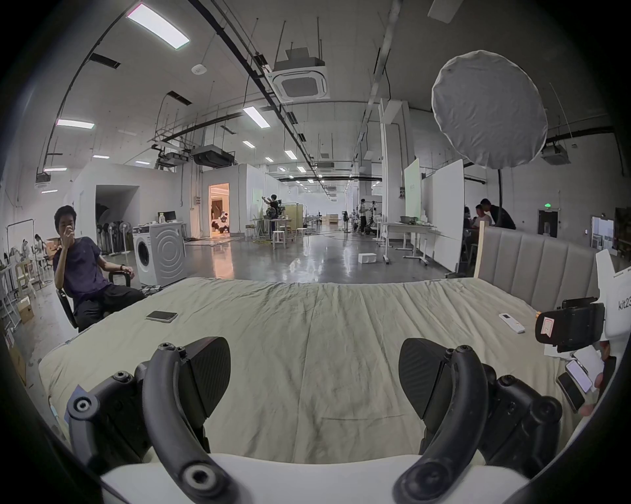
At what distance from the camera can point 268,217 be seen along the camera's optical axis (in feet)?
20.69

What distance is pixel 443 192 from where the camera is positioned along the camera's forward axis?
2709 mm

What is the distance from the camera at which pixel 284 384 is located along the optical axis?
35.8cm

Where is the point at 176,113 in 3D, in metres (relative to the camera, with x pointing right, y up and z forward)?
(-4.977, 5.003, 4.211)

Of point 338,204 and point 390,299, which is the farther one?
point 338,204

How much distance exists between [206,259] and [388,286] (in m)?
4.07

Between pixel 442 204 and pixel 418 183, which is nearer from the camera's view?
pixel 442 204

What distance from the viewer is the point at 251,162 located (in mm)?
7169

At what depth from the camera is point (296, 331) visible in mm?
578

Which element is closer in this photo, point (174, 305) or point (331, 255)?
point (174, 305)

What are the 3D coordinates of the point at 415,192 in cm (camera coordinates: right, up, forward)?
(220.3, 134.6, 364.0)

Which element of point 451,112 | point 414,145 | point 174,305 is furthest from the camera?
point 414,145

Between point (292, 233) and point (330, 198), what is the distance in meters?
2.10

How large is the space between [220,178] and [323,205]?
4.41 m

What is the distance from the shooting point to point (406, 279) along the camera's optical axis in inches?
96.48

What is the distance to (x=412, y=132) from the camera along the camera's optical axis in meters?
5.17

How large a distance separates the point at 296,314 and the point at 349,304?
233 mm

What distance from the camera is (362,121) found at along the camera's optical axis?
5.46 metres

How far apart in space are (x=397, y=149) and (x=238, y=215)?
20.411 ft

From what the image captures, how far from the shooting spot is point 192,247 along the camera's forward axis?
5.23 m

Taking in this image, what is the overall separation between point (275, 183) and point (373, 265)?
584.3 cm

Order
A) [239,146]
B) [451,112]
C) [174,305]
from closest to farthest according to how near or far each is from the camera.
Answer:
[174,305], [451,112], [239,146]

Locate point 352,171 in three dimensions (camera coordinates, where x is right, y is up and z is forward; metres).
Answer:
(1.541, 3.433, 7.292)
